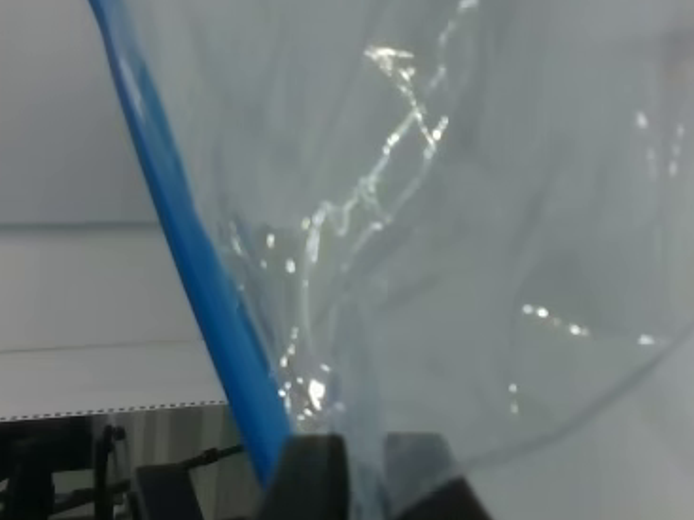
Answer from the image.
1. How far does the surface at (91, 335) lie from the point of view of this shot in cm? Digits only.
78.2
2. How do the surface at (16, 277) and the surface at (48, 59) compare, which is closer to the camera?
surface at (48, 59)
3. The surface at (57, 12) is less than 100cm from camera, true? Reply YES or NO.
YES
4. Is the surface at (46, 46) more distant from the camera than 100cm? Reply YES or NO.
NO
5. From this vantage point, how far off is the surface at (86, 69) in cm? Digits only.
63.0
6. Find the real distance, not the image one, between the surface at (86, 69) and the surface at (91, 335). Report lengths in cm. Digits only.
22.1
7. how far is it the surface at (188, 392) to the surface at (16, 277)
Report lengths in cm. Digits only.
16.1
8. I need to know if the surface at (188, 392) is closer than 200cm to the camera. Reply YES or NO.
YES
